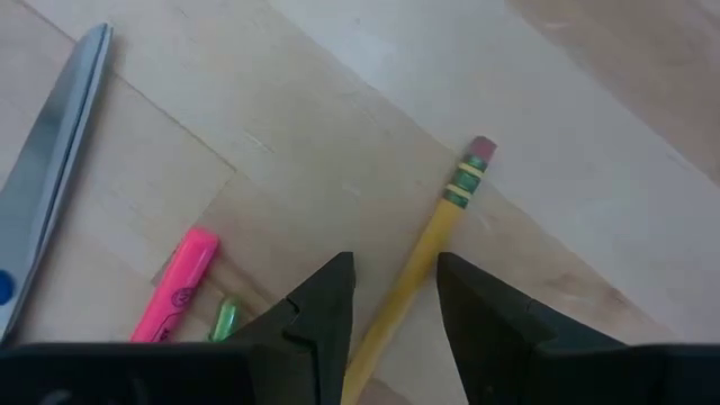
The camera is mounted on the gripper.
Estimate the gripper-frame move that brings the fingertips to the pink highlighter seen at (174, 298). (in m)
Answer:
left 0.064 / down 0.006 / back 0.009
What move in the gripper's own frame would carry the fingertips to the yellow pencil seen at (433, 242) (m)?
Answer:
right 0.011 / up 0.008 / forward 0.000
